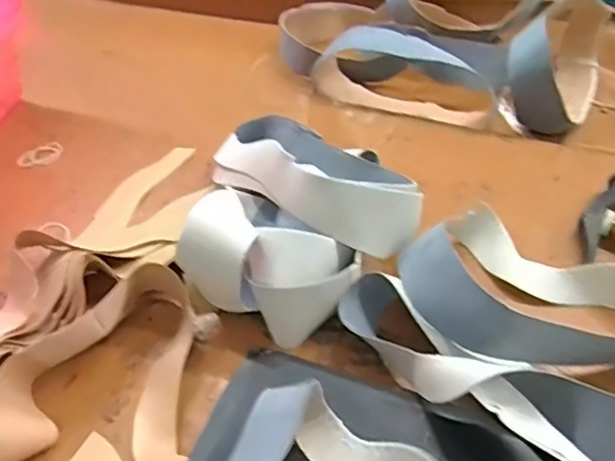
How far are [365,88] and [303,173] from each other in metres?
0.334

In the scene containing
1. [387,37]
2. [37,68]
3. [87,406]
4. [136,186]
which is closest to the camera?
[87,406]

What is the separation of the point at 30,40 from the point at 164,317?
535 mm

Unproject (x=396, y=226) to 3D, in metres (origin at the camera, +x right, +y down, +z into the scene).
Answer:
(0.078, -0.004, 0.519)

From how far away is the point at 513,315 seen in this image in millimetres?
422

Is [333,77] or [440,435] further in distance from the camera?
[333,77]

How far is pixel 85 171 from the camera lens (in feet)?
2.261

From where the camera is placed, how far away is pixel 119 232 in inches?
24.09

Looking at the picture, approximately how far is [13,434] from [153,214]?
0.271 meters

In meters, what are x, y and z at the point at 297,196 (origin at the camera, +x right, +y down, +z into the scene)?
(-0.009, -0.031, 0.528)

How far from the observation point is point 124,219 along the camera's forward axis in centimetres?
62.5

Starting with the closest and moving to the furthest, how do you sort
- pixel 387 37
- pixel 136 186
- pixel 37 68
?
pixel 136 186 < pixel 387 37 < pixel 37 68

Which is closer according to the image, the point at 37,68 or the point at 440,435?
the point at 440,435

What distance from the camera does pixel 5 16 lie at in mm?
705

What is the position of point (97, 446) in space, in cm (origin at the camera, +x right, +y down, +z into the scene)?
(-15.6, 16.1, 43.9)

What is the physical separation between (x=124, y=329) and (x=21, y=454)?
5.16 inches

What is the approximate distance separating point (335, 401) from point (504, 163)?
360mm

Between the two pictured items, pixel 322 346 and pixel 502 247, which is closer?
pixel 322 346

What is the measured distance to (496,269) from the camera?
1.772 ft

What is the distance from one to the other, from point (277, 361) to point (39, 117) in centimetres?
50.3

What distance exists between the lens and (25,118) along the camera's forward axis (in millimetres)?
758

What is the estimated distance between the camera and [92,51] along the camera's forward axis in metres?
0.896

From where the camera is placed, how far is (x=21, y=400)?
440mm
